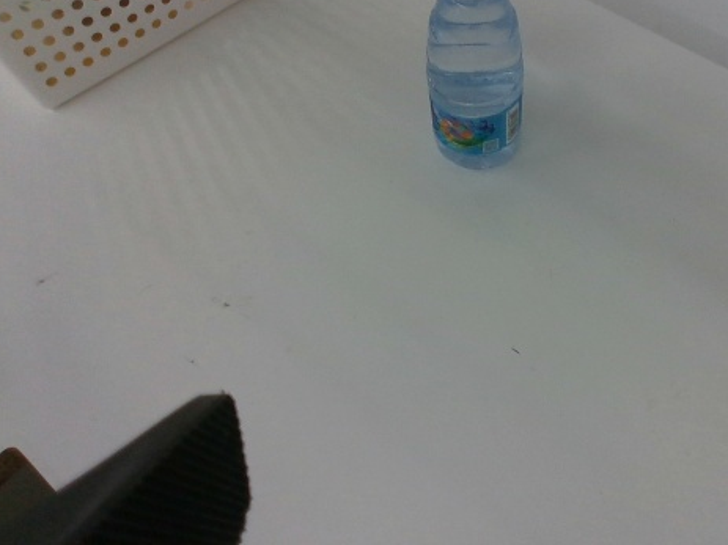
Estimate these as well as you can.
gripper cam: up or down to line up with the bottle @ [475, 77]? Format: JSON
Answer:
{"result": "up"}
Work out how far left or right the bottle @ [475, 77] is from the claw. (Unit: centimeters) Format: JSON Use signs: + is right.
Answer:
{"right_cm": -0.8}
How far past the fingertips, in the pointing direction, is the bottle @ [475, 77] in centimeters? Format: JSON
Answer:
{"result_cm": 37.7}
